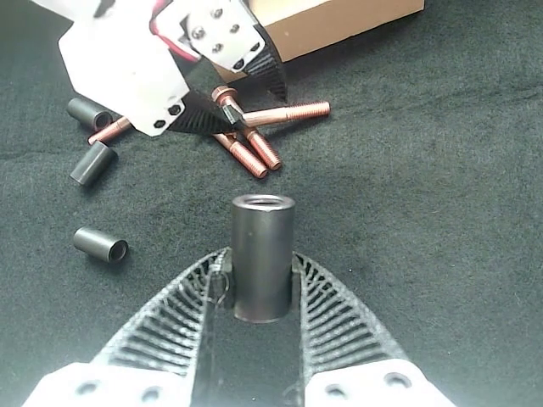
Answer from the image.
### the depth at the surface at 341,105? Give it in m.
Roughly 0.273 meters from the viewpoint.

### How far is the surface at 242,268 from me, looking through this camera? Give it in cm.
About 11.9 centimeters.

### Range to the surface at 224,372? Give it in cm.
Its depth is about 23.4 centimeters.

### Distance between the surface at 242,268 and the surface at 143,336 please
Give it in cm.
Somewhere around 3.7 centimeters.

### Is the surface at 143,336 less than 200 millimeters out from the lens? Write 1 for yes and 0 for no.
1

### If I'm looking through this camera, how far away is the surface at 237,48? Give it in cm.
Its depth is about 17.3 centimeters.

